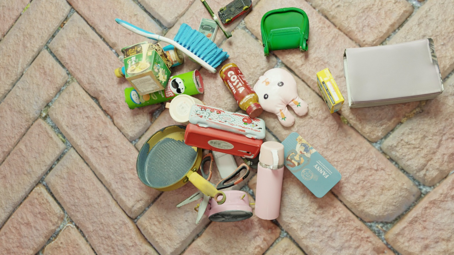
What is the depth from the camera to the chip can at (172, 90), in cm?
97.1
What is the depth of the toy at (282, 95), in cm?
88.6
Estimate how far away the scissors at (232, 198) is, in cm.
85.1
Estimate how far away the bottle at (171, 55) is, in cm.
99.7
